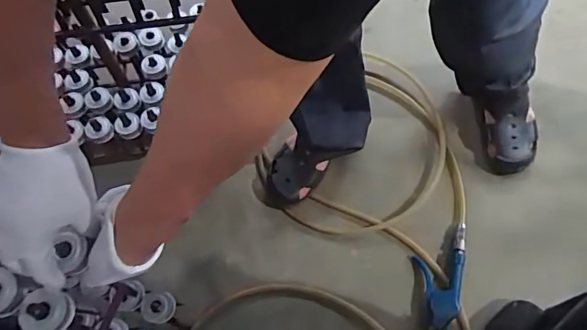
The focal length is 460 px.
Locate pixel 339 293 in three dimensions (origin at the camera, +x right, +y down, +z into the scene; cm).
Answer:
(7.9, 22.2, 79.1)

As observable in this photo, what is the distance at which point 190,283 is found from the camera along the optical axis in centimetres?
78.5

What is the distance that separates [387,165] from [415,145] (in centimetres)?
7.5

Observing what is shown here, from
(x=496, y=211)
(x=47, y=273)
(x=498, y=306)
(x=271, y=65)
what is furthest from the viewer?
(x=496, y=211)

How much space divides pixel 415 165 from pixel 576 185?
29.4 centimetres

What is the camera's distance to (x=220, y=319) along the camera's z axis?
769mm

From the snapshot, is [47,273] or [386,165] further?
[386,165]

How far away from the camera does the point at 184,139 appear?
0.341 m

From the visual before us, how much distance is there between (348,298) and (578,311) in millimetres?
376

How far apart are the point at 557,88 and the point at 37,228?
990mm

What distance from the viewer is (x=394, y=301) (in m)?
0.783

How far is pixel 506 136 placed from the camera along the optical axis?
887mm

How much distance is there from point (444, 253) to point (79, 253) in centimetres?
61.4

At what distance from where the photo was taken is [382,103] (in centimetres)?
95.9

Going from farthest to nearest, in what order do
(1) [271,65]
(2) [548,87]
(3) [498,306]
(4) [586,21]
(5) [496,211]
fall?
(4) [586,21] > (2) [548,87] > (5) [496,211] > (3) [498,306] > (1) [271,65]

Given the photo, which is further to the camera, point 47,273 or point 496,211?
point 496,211

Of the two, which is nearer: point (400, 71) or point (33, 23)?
point (33, 23)

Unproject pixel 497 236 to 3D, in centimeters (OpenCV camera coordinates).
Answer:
(37.7, 13.2, 85.3)

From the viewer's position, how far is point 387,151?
923 mm

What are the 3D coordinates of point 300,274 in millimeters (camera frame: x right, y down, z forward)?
(12, 193, 808)

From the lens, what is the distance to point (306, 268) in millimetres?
814

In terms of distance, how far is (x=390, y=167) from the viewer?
2.973 feet

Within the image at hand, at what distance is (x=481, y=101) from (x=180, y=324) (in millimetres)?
713
